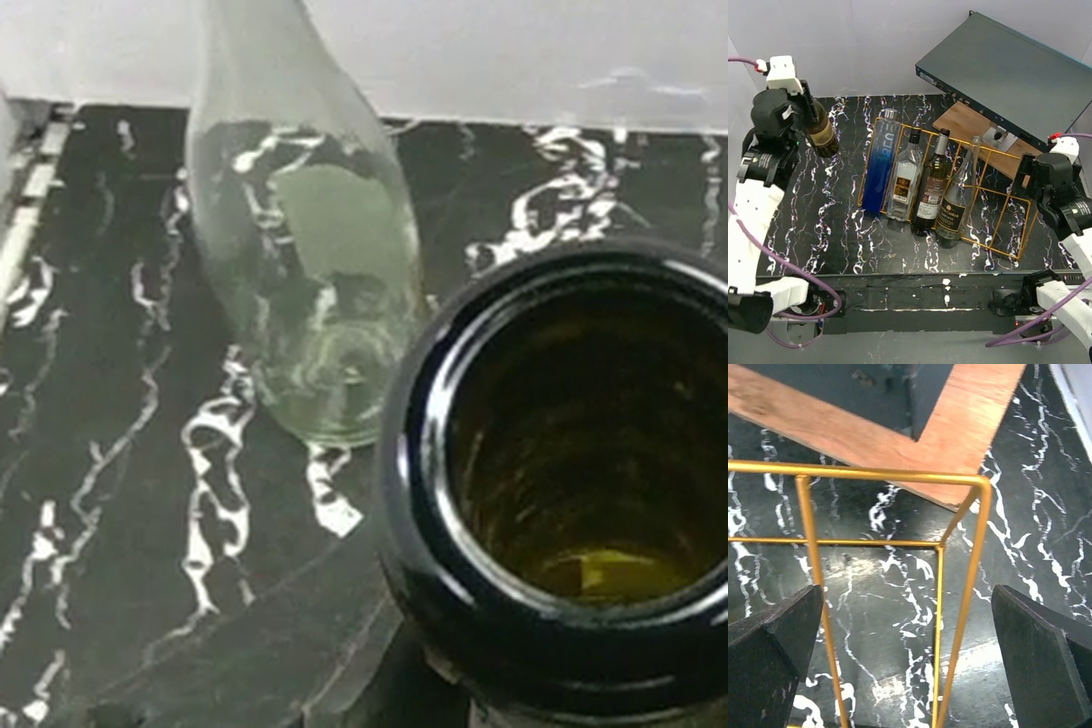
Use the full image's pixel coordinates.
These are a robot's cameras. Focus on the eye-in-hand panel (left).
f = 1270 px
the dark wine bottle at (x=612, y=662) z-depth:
8.1 cm.
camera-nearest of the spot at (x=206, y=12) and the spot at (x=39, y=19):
The spot at (x=206, y=12).
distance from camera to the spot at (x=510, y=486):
10.9 cm.
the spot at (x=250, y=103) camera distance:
42.3 cm.
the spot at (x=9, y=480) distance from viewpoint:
60.2 cm.
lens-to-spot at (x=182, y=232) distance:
66.2 cm.
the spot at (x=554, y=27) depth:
61.4 cm.
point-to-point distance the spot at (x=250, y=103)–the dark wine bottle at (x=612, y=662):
36.2 cm.
